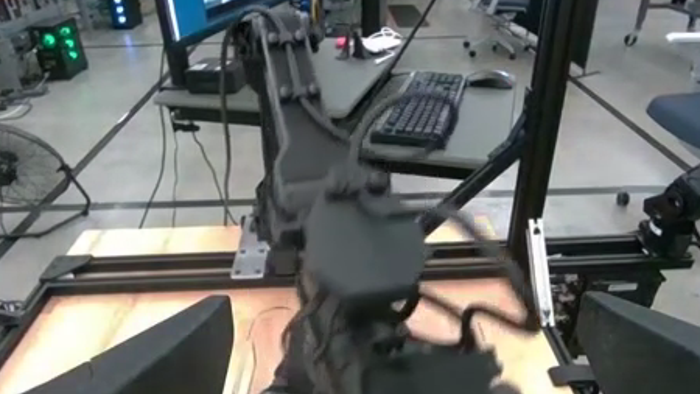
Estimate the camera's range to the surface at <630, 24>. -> ~5790 mm
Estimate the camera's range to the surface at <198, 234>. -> ~906 mm
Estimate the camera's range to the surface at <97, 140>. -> ~3480 mm
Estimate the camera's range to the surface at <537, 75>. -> ~641 mm
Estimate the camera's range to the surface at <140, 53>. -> ~5339 mm
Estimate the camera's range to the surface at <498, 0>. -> ~5091 mm
